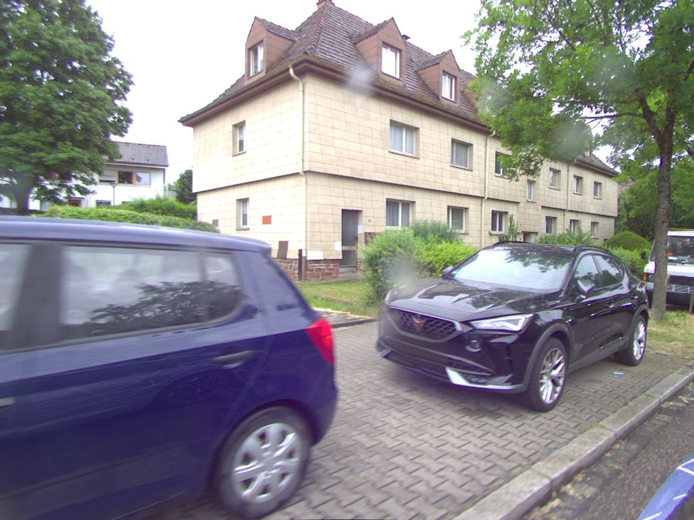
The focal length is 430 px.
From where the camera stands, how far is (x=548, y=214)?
963 inches

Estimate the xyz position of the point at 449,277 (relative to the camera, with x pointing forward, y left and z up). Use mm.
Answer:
(5373, -1278, -208)

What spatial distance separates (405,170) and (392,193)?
37.9 inches

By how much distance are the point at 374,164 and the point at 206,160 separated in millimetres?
7359

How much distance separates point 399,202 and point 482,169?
526cm

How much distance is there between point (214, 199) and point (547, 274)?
13936 millimetres

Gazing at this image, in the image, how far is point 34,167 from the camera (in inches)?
889

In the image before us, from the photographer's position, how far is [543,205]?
913 inches

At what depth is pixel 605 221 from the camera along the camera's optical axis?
100 ft

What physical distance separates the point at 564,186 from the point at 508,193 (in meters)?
6.69

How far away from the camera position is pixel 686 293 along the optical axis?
36.1 ft

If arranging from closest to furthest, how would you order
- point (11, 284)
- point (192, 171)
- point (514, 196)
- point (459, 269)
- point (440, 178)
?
point (11, 284) < point (459, 269) < point (440, 178) < point (192, 171) < point (514, 196)

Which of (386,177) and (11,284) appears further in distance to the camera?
(386,177)

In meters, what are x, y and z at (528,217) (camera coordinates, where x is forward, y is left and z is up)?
(22.04, -9.30, 2.10)

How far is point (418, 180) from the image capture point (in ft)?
52.2

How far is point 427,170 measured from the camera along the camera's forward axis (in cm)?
1629

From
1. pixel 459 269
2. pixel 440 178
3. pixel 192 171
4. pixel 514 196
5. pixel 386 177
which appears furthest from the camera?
pixel 514 196

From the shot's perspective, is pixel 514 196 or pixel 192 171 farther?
pixel 514 196

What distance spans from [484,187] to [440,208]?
10.8 feet

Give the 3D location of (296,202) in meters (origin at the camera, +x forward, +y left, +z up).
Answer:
(13.25, 1.56, 1.72)

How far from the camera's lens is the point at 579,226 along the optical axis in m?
27.7

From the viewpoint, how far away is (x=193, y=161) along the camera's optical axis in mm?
18406

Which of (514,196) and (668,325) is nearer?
(668,325)
